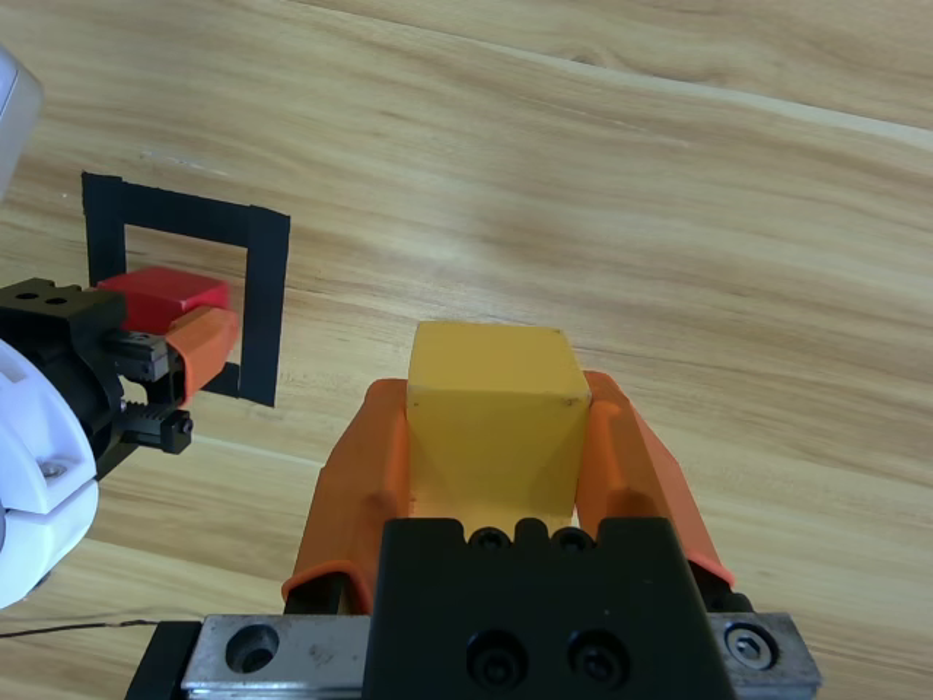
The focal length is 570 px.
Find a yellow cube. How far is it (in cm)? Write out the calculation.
Location: (497, 393)
Endpoints: (410, 426), (583, 436)
Size in the image = √((583 − 410)² + (436 − 426)²) = 173 px
Actual size ≈ 3.9 cm
Depth = focal length × actual size ÷ size in the image = 570 × 3.9 ÷ 173 = 12.8 cm
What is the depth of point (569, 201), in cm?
25.3
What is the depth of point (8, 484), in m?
0.143
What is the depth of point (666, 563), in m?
0.075
